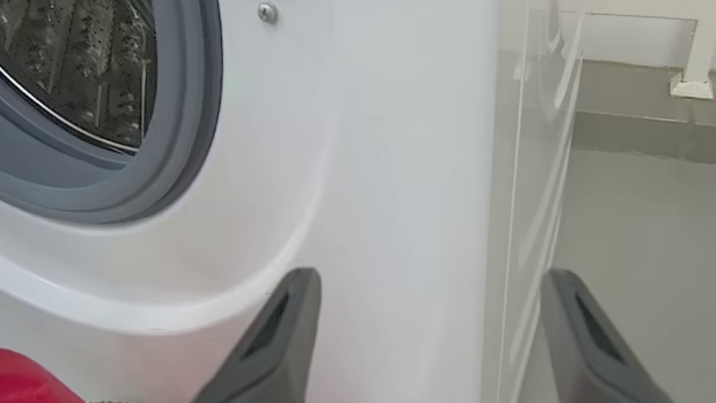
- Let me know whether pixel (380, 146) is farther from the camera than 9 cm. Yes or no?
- yes
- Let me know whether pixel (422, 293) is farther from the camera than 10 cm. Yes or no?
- yes
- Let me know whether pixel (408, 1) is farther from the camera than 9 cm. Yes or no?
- yes
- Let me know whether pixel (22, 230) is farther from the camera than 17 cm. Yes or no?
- yes
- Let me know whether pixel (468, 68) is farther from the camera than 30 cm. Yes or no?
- no
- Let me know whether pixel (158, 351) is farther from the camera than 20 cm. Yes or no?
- yes
